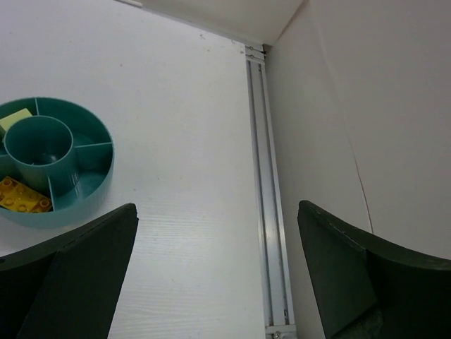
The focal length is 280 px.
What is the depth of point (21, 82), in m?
0.428
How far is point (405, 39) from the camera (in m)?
0.379
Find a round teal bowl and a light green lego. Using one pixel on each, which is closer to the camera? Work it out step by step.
Round teal bowl: at (57, 151), depth: about 36.3 cm
Light green lego: at (24, 113), depth: about 31.1 cm
Comparison: 31.1 < 36.3
Answer: light green lego
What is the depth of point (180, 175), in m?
0.469
